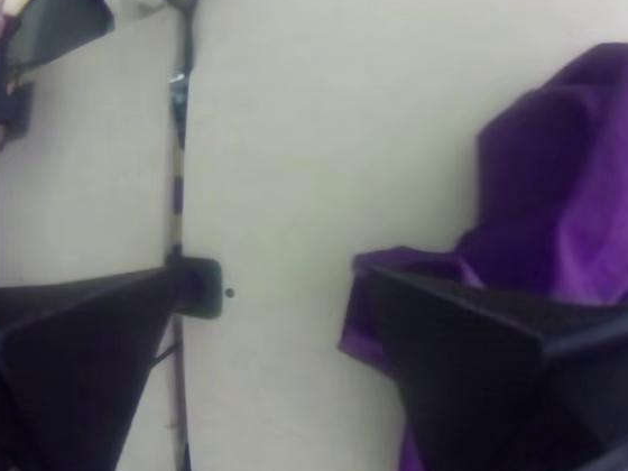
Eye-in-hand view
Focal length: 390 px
As far as I can tell, the surface at (18, 28) is 111.6 cm from the camera.
The surface at (367, 126) lies at a distance from the surface at (243, 185) of about 9.7 cm.
A straight line from the surface at (306, 357) to the surface at (95, 246) would be 22.8 cm long.
Comparing how far the surface at (95, 246) and the surface at (243, 185) are from the camera, the farther is the surface at (95, 246).
The picture puts the surface at (306, 357) at a depth of 25.8 cm.
The range from the camera to the surface at (367, 126) is 24.1 cm.
The surface at (326, 216) sits 25.1 cm from the camera.
Measured from the camera, the surface at (223, 47) is 27.6 cm away.
